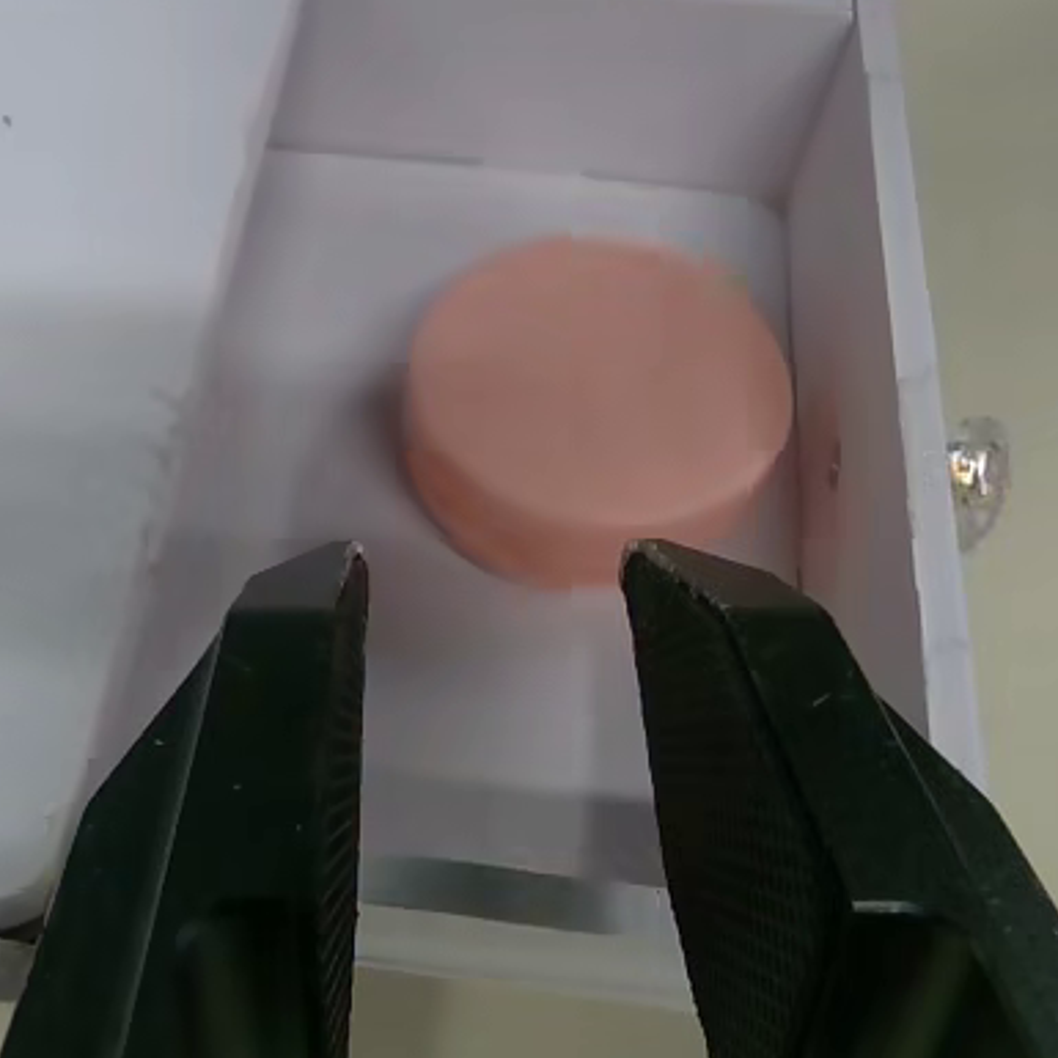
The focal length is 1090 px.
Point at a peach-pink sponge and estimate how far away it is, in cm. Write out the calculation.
Position in the image: (597, 410)
Edges: (403, 399), (786, 433)
Apparent size = √((786 - 403)² + (433 - 399)²) = 385 px
Physical size ≈ 5.2 cm
Depth = focal length × physical size / apparent size = 1090 × 5.2 / 385 = 14.7 cm
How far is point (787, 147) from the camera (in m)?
0.186
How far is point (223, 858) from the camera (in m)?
0.061
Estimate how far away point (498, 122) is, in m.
0.189
